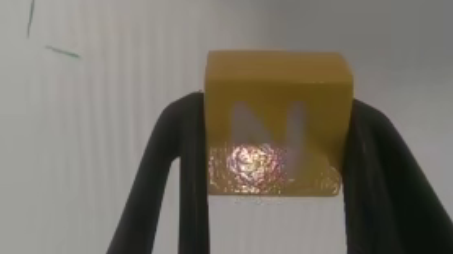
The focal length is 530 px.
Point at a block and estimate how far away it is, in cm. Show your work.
Pixel: (279, 93)
Edge pixels: (279, 51), (279, 194)
Span in pixels = 194 - 51 = 143 px
True span: about 3.2 cm
Distance = focal length * true span / span in pixels = 530 * 3.2 / 143 = 11.9 cm
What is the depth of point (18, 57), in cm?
15.7
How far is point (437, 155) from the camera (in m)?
0.176
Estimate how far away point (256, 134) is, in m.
0.114
